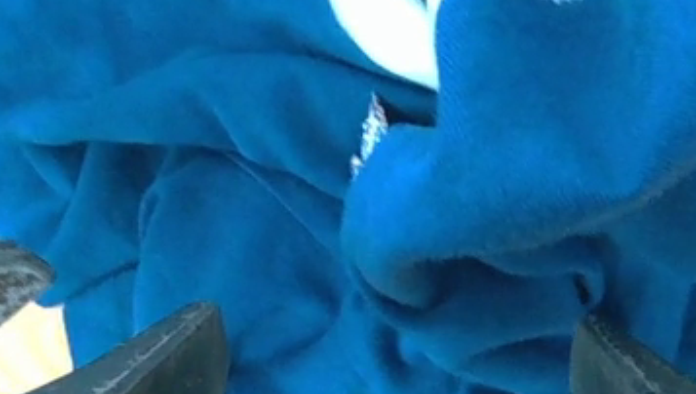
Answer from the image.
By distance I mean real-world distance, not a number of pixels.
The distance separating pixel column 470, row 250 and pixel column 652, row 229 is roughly 4.0cm.
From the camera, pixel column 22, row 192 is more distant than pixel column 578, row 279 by 13.4cm.
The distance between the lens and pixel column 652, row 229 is 13.4cm.
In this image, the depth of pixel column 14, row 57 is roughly 26.1cm.
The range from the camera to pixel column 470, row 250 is 11.2cm.
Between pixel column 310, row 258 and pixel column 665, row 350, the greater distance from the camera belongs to pixel column 310, row 258.
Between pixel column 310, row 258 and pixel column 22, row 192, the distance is 12.2cm.
